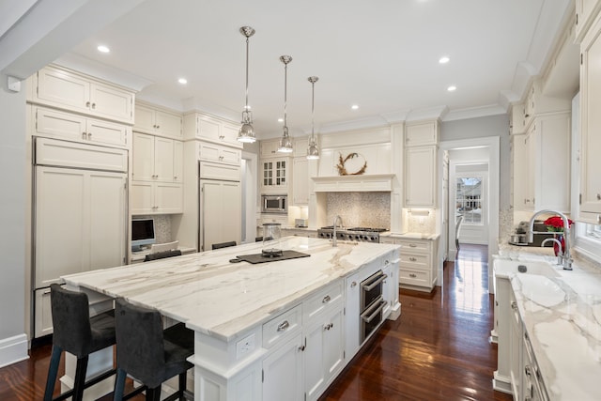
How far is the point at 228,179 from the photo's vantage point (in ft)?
16.5

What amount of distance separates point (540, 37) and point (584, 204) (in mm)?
1834

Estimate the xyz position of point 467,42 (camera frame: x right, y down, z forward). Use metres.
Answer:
(1.55, -1.46, 2.76)

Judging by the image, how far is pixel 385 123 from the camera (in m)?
5.22

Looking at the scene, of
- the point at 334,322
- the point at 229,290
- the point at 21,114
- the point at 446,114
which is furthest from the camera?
the point at 446,114

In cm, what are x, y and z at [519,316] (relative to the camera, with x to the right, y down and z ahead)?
(117, 61, 158)

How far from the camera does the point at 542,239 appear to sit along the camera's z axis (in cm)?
331

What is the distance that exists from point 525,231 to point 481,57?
206cm

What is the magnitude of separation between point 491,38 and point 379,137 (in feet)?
8.72

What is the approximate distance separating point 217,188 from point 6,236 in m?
2.59

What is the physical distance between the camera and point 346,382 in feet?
7.70

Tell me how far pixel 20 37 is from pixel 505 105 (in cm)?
552

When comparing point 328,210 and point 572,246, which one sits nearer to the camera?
point 572,246

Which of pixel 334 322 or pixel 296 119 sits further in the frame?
pixel 296 119

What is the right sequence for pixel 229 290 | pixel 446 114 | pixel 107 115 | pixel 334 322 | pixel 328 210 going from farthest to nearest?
1. pixel 328 210
2. pixel 446 114
3. pixel 107 115
4. pixel 334 322
5. pixel 229 290

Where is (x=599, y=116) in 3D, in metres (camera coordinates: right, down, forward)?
(1.51, -0.42, 1.50)

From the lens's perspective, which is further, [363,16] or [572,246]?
[572,246]

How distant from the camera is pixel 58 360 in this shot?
69.5 inches

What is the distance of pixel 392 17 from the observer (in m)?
2.41

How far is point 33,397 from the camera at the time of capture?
2145 millimetres

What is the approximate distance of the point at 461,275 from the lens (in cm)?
571

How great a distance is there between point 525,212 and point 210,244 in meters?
4.42

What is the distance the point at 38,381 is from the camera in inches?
92.2
